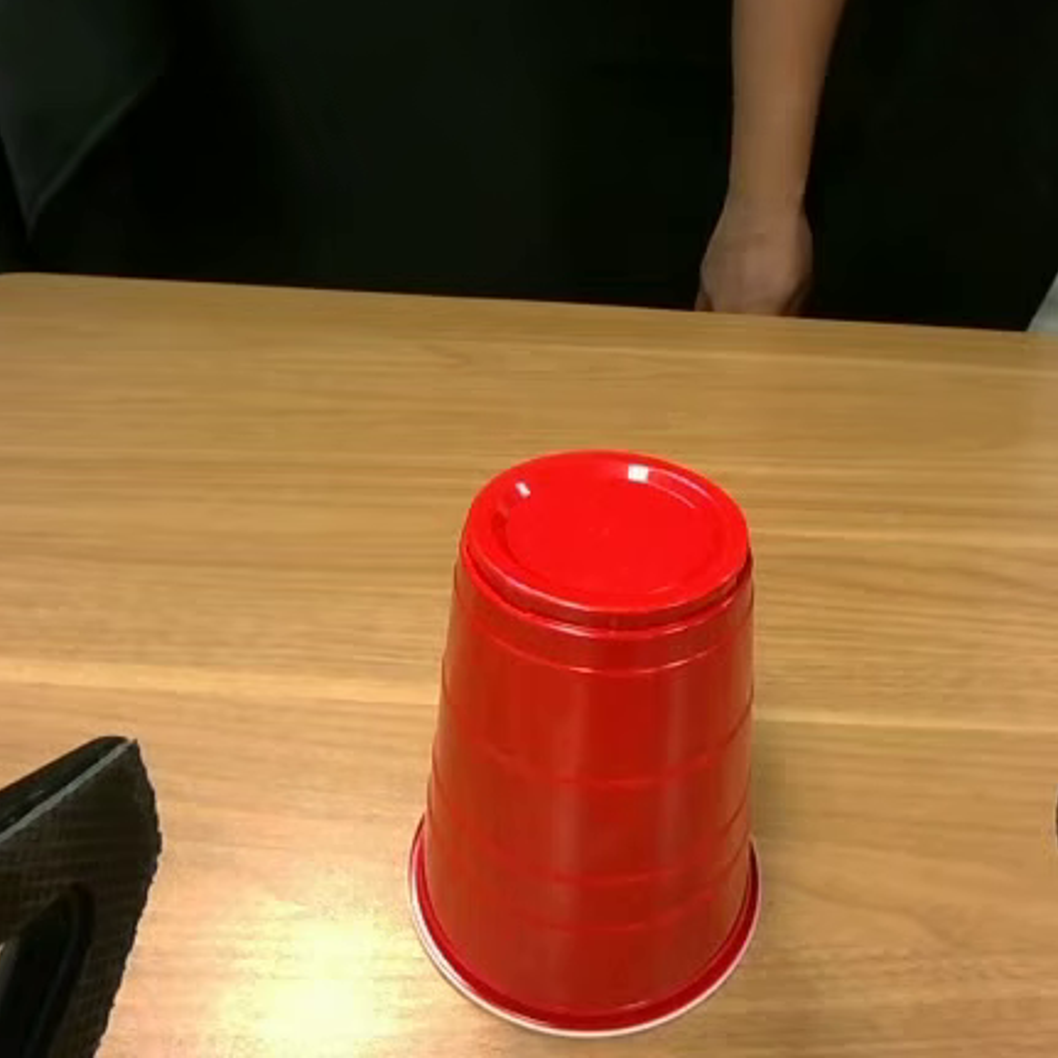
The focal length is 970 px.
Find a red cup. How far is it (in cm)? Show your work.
Location: (580, 860)
Endpoints: (435, 743), (749, 743)
Size in pixels = 749 - 435 = 314 px
Actual size ≈ 7.4 cm
Depth = focal length · actual size / size in pixels = 970 · 7.4 / 314 = 22.9 cm
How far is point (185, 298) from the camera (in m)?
0.59
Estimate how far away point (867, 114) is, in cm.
62.8
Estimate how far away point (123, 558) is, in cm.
36.7
